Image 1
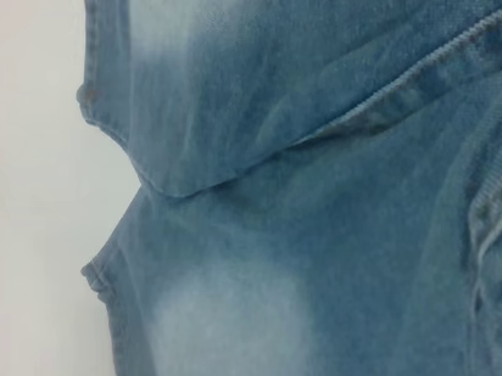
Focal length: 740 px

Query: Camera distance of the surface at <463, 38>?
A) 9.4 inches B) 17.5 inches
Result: A
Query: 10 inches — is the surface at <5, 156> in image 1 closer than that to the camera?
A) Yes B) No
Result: B
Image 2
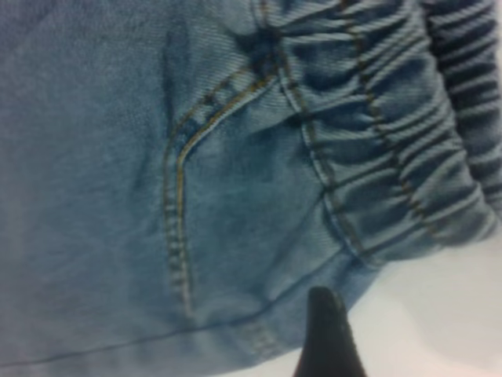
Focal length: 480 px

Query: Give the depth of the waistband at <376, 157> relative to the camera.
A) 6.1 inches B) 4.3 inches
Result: A
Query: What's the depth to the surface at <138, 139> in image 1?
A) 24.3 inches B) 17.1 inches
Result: B
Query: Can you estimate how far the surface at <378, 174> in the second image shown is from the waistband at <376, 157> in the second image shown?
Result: 0.2 inches.
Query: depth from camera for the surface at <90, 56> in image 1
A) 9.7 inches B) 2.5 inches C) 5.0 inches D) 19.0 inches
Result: D
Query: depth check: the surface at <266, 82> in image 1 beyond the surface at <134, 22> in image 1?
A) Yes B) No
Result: B
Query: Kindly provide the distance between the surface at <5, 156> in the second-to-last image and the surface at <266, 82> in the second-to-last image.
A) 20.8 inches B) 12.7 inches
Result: A
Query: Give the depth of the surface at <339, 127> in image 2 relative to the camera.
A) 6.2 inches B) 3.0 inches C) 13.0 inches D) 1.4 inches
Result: A
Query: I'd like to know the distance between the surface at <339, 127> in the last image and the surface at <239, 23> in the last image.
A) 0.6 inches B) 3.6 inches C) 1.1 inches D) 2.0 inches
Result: D
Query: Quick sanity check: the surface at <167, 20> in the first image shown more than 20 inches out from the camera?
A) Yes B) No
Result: B
